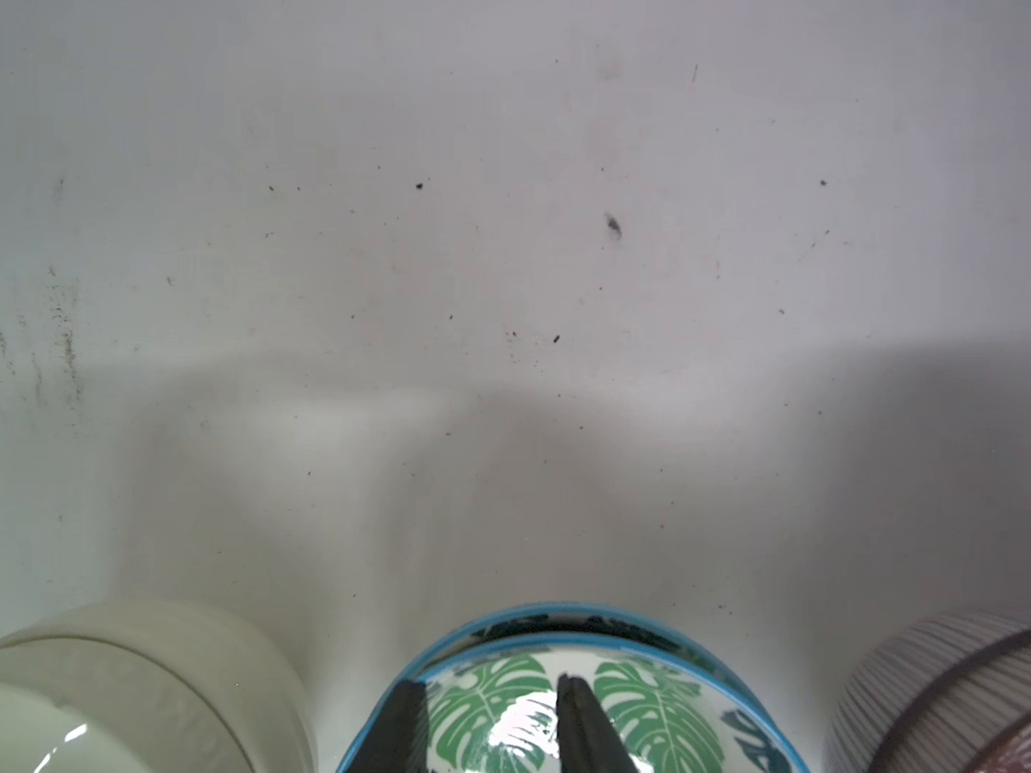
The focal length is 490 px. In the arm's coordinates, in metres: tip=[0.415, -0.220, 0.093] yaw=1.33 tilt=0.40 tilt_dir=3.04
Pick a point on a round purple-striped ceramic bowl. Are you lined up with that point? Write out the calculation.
Round purple-striped ceramic bowl: pixel (1013, 731)
Where the gripper would land: (497, 647)
Offset right in the image ≈ 0.103 m
Offset up in the image ≈ -0.008 m
Image right, in the arm's axes = (cos(yaw), sin(yaw)) = (cos(1.33), sin(1.33)) = (0.238, 0.971)
Image up, in the arm's axes = (-sin(yaw), cos(yaw)) = (-0.971, 0.238)
Move = offset right × image right + offset up × image up = 0.103 × (0.238, 0.971) + (-0.008) × (-0.971, 0.238) = (0.032, 0.098) m
Goal = tip + move = (0.415, -0.220) + (0.032, 0.098) = (0.447, -0.122) m
Length of the move = √(0.032² + 0.098²) = 0.103 m
Lined up (within 0.02 m)? 0.103 ≥ 0.02, so no
